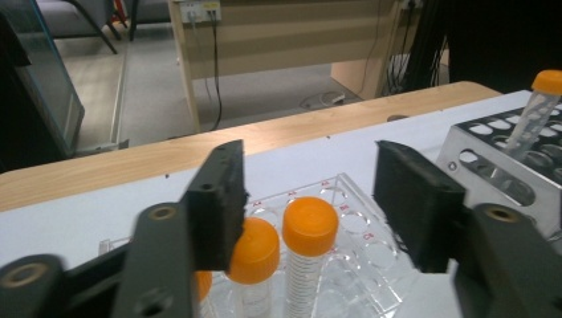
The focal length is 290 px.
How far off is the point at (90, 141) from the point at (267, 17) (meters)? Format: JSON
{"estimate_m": 1.16}
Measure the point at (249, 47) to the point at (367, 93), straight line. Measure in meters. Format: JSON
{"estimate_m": 0.87}
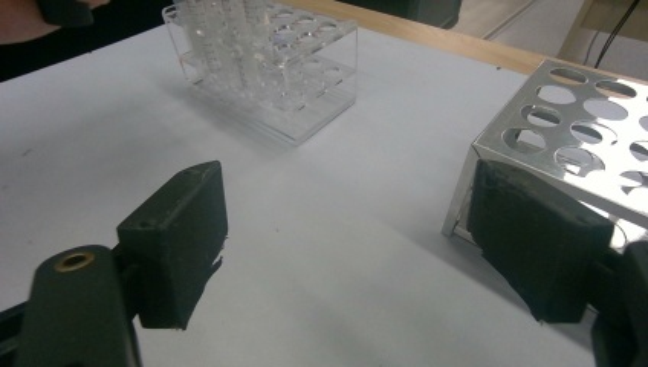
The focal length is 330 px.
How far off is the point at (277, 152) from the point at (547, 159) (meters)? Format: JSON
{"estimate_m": 0.18}
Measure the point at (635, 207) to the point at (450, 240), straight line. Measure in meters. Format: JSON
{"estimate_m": 0.09}
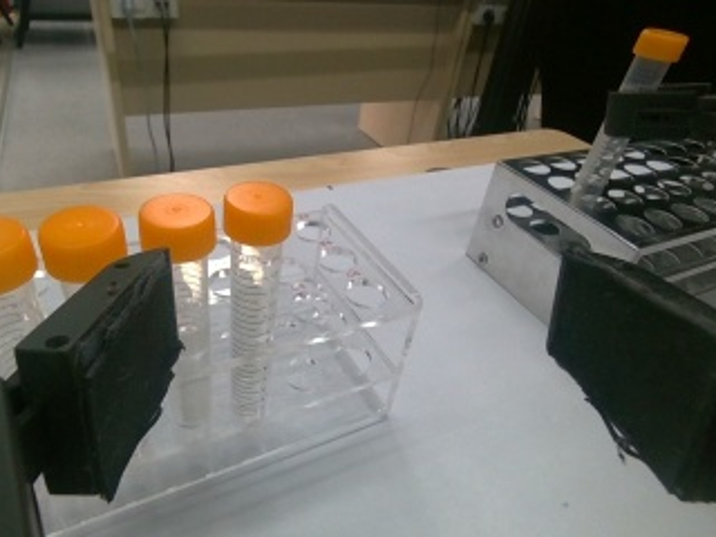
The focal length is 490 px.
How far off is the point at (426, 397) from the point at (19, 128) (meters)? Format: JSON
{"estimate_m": 2.39}
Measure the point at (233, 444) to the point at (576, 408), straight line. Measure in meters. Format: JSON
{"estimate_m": 0.17}
